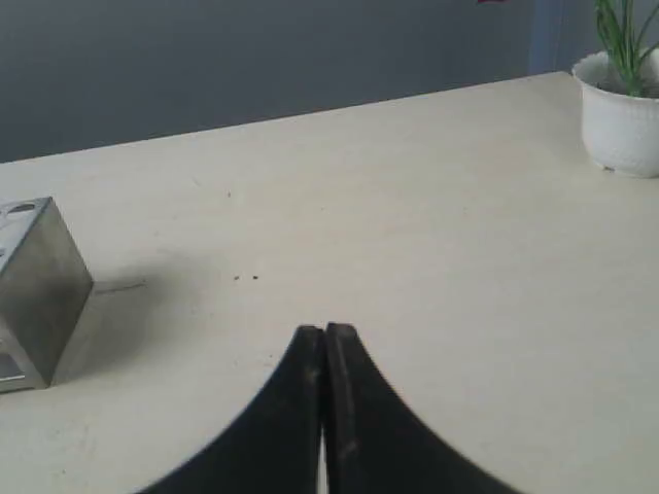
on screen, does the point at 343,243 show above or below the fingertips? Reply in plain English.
The point at 343,243 appears above the fingertips in the photo.
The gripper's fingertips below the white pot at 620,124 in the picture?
Yes.
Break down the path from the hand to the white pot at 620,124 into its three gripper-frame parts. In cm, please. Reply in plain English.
24.8 centimeters right, 0.1 centimeters up and 32.7 centimeters forward, relative to the hand.
